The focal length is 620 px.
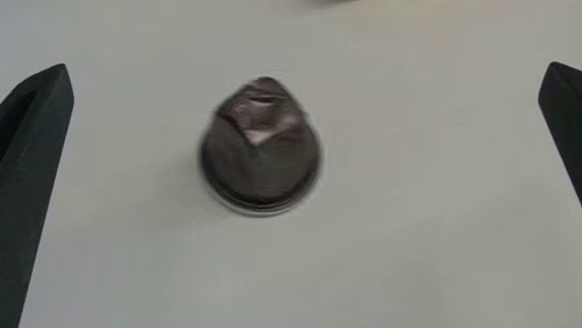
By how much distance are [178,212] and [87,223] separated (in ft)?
0.088

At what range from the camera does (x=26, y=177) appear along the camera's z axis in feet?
0.308

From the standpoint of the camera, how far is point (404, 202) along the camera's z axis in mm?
188

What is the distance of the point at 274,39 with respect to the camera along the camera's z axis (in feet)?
0.698

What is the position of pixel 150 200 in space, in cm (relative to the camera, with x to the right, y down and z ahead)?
(-4.2, 1.0, 18.5)

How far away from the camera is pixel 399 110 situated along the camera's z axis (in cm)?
20.2

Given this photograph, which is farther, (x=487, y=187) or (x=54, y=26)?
(x=54, y=26)

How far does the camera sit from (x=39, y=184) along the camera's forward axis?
0.331ft

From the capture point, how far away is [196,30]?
0.701 ft

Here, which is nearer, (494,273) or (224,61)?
(494,273)

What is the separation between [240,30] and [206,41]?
0.012m

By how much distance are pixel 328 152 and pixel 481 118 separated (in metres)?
0.052

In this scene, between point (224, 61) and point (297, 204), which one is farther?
point (224, 61)

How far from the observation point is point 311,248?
0.592 feet

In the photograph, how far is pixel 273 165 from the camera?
0.536 feet

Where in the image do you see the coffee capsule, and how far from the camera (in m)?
(262, 151), 0.157 m

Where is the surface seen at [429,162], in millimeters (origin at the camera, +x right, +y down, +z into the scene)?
(42, -1, 194)

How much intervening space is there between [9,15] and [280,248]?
0.420 ft
